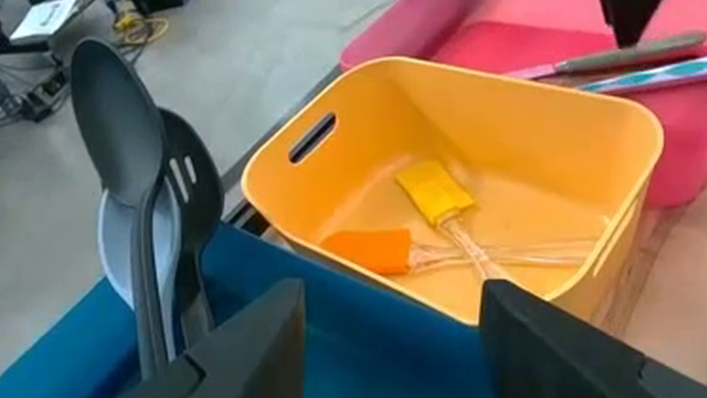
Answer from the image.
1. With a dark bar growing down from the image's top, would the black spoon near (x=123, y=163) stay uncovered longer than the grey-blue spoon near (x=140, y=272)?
No.
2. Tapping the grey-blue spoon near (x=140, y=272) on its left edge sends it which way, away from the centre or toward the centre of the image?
Toward the centre.
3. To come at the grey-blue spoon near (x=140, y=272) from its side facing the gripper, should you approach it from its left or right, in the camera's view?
Right.
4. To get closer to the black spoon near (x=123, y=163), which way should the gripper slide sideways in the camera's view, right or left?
Left.
